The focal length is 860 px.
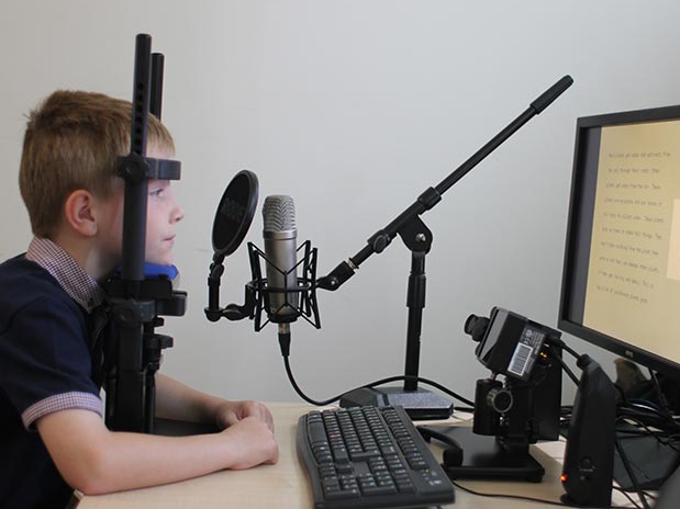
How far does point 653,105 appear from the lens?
201 centimetres

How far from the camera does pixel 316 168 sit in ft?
6.52

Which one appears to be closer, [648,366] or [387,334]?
[648,366]

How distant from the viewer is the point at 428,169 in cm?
200

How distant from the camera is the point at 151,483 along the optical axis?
986 millimetres

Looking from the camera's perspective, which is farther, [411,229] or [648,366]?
[411,229]

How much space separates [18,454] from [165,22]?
112 cm

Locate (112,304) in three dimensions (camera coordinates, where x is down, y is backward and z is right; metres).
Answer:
(0.06, -1.04, -0.27)

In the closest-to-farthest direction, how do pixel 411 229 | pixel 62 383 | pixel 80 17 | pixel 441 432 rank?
pixel 62 383 → pixel 441 432 → pixel 411 229 → pixel 80 17

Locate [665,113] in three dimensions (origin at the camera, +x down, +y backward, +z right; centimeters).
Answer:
(-19, -113, 43)

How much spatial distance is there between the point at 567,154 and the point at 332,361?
2.44 feet

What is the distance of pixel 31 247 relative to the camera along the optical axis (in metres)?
1.18

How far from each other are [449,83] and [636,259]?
0.92 m

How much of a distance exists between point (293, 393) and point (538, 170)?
78 centimetres

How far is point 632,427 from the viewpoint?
131 cm

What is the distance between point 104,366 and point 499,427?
546mm

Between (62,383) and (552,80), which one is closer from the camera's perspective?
(62,383)

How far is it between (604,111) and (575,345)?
57 cm

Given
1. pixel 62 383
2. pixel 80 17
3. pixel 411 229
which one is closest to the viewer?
pixel 62 383

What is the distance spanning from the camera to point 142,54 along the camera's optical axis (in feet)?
3.14

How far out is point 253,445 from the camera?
3.54 ft

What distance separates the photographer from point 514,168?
2031 mm

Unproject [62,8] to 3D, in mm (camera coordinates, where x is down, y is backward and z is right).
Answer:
(-544, -1912, -612)
